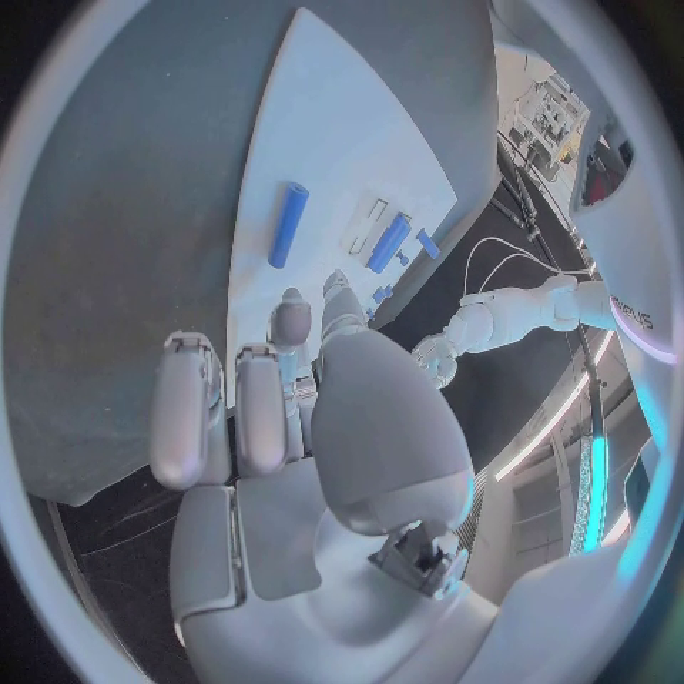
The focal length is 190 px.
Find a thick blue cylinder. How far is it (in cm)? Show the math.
Location: (295, 198)
Edges: (273, 265), (300, 185)
Apparent span = √((300 − 273)² + (265 − 185)²) = 84 px
Actual span ≈ 4.8 cm
Depth = focal length × actual span / apparent span = 190 × 4.8 / 84 = 10.9 cm
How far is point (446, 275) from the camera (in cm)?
72.0
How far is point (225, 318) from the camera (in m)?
0.160
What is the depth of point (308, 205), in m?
0.128
